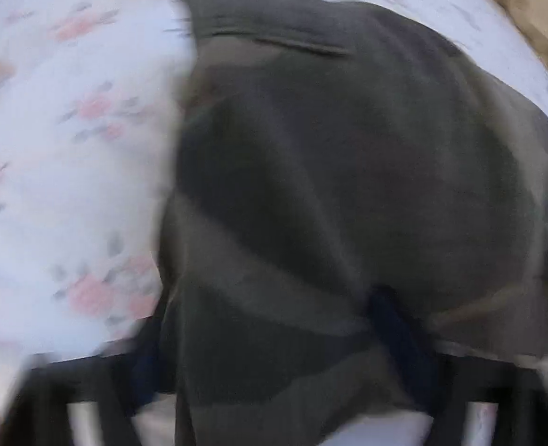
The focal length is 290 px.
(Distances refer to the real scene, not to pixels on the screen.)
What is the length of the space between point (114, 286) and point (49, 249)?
0.042 meters

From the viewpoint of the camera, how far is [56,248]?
0.375ft

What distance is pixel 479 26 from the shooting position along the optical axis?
28.1 cm

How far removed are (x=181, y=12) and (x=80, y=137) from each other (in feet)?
0.397

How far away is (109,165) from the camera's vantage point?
13.1 cm

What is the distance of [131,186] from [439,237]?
161mm

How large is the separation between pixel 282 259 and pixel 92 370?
0.083 metres

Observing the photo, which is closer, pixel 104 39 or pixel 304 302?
pixel 304 302

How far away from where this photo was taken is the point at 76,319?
0.358 feet

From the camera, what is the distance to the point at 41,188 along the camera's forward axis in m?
0.117

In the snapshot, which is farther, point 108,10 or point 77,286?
point 108,10

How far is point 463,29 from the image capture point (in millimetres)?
260

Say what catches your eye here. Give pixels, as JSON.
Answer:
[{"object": "camouflage pants", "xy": [326, 203]}, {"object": "floral bed sheet", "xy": [21, 110]}]

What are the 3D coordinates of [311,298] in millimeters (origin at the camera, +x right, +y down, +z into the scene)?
(15, 31, 117)

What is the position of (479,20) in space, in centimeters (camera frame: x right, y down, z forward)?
(32.8, -32.2, 28.8)

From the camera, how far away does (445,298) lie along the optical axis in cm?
13.0

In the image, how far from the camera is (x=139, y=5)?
6.19 inches
